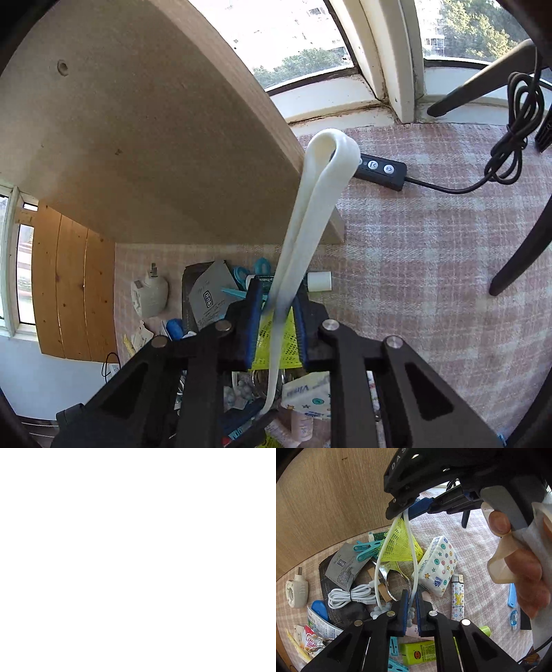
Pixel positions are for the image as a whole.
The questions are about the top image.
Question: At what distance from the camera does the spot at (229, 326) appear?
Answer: 7.7 cm

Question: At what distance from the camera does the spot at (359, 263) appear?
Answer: 15.5 cm

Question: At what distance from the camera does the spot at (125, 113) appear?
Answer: 6.2 cm

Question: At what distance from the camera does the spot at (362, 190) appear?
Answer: 16.4 cm

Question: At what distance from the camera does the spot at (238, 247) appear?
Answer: 21.8 cm

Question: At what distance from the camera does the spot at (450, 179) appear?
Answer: 12.4 cm

